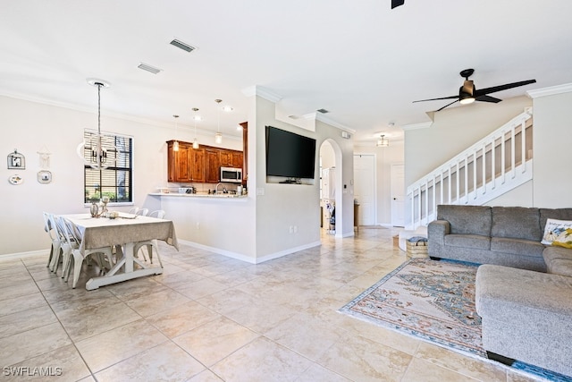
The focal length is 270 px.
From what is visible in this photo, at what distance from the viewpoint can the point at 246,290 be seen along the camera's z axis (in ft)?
10.1

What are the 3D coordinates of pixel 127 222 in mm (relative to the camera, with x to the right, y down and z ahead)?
(-2005, 395, 3373)

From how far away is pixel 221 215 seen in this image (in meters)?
4.73

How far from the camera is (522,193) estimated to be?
4383mm

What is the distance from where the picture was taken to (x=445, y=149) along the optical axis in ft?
18.9

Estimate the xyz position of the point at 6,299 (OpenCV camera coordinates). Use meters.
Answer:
(-2.92, 1.13, 2.79)

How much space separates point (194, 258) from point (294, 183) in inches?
85.6

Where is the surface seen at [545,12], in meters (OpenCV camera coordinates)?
(2.29, -1.58, 2.36)

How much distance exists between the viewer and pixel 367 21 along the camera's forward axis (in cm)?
250

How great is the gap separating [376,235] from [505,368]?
504 cm

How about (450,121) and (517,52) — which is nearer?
(517,52)

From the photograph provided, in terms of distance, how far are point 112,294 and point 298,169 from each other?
134 inches

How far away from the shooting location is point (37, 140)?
15.4ft

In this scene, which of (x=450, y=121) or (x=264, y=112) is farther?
(x=450, y=121)

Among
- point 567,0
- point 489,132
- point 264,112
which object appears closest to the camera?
point 567,0

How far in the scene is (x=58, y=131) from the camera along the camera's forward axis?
16.0 feet

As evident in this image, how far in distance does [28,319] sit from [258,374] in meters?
2.21

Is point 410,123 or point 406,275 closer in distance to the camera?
point 406,275

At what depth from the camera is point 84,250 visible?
2.95m

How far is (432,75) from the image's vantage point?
3650 mm

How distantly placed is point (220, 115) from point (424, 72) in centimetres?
388

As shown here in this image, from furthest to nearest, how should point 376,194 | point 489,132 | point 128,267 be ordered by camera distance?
point 376,194 > point 489,132 > point 128,267

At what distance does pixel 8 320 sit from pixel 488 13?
16.5 ft
